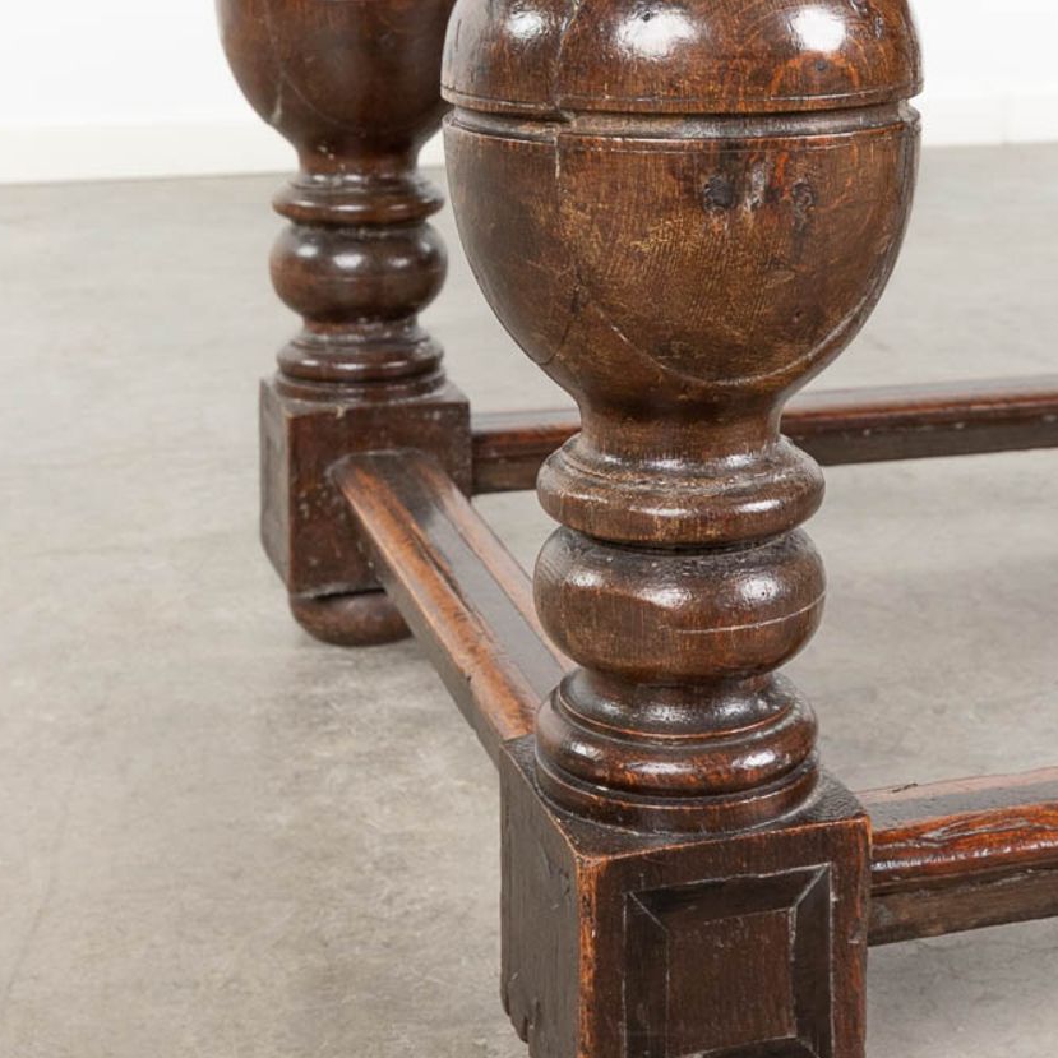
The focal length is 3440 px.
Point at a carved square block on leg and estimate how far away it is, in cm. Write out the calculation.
Pixel: (684, 966)
Edges: (508, 932), (860, 996)
Size in pixels = √((860 - 508)² + (996 - 932)²) = 358 px
Actual size ≈ 12.5 cm
Depth = focal length × actual size / size in pixels = 3440 × 12.5 / 358 = 120.1 cm
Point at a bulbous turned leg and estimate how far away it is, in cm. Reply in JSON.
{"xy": [679, 476], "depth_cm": 119.4}
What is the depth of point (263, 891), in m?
1.44
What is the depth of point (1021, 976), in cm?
136.9
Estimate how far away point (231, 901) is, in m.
1.43
